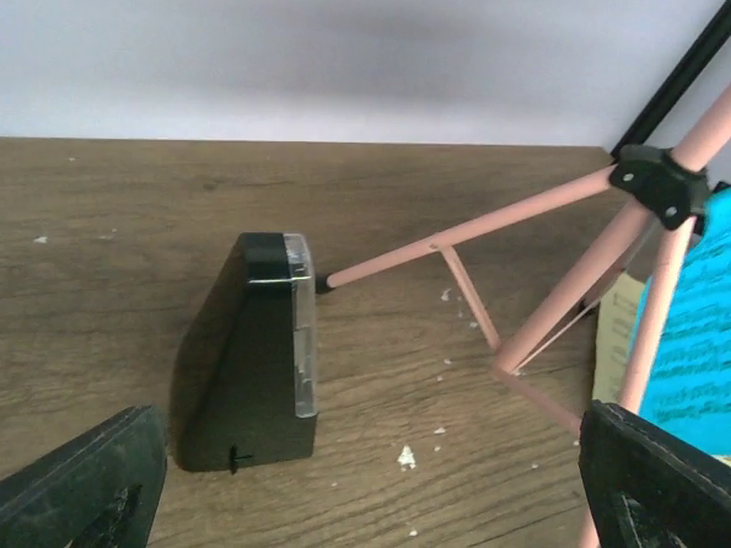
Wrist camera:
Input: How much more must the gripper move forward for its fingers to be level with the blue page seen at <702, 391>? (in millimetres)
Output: 250 millimeters
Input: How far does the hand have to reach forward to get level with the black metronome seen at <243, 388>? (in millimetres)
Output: 164 millimeters
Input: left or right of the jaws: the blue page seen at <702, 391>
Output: right
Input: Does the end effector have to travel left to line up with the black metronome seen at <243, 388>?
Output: yes
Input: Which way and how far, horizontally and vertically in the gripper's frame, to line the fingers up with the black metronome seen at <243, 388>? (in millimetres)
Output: 79 millimeters left, 127 millimeters down
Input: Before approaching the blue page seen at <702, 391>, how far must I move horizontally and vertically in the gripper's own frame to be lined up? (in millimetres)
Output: 284 millimeters right, 204 millimeters down
